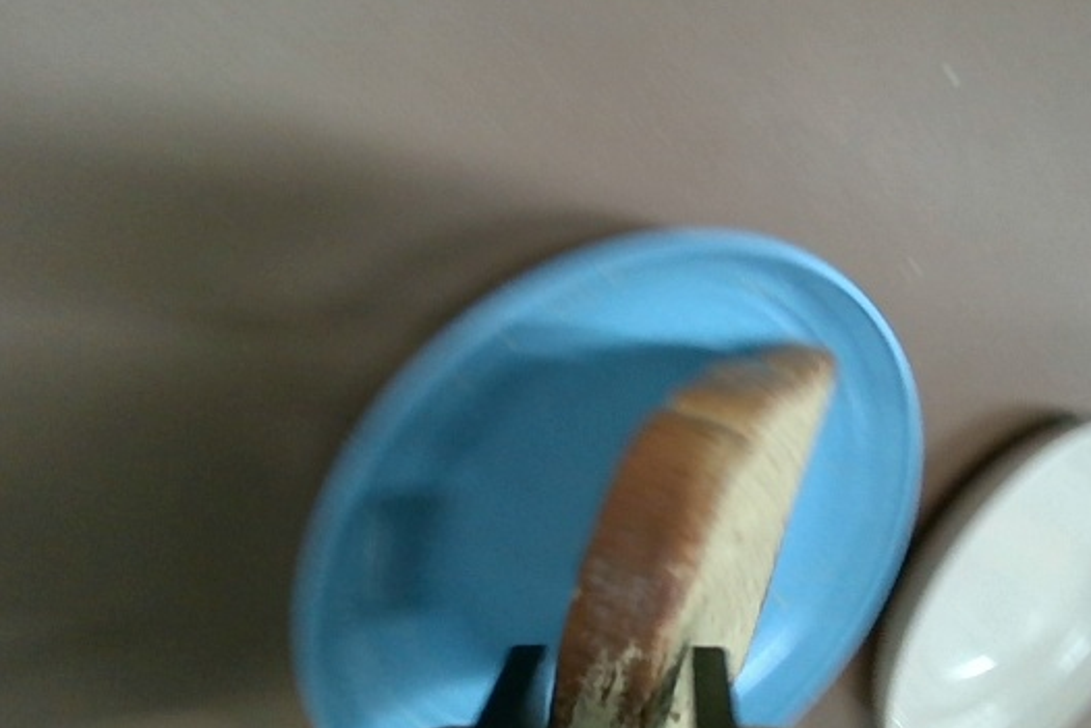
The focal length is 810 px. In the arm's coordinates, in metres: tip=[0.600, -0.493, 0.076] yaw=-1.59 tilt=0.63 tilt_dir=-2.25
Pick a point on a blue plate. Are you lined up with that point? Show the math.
Blue plate: at (465, 488)
Where the gripper would land if lowered vertically: (617, 692)
Gap right in the image ≈ -0.007 m
Gap up in the image ≈ 0.010 m
Image right, in the arm's axes = (cos(yaw), sin(yaw)) = (cos(-1.59), sin(-1.59)) = (-0.019, -1.000)
Image up, in the arm's axes = (-sin(yaw), cos(yaw)) = (1.000, -0.019)
Move = gap right × image right + gap up × image up = -0.007 × (-0.019, -1.000) + 0.010 × (1.000, -0.019) = (0.010, 0.007) m
Target = tip + move = (0.600, -0.493) + (0.010, 0.007) = (0.610, -0.486) m
Distance to move = √(0.010² + 0.007²) = 0.012 m
Lined up (within 0.02 m)? 0.012 < 0.02, so yes
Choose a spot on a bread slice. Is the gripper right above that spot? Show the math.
Bread slice: at (691, 523)
Where the gripper would land if lowered vertically: (617, 692)
Gap right in the image ≈ 0.012 m
Gap up in the image ≈ 0.043 m
Image right, in the arm's axes = (cos(yaw), sin(yaw)) = (cos(-1.59), sin(-1.59)) = (-0.019, -1.000)
Image up, in the arm's axes = (-sin(yaw), cos(yaw)) = (1.000, -0.019)
Move = gap right × image right + gap up × image up = 0.012 × (-0.019, -1.000) + 0.043 × (1.000, -0.019) = (0.043, -0.013) m
Target = tip + move = (0.600, -0.493) + (0.043, -0.013) = (0.643, -0.506) m
Distance to move = √(0.043² + (-0.013)²) = 0.045 m
Lined up (within 0.02 m)? 0.045 ≥ 0.02, so no
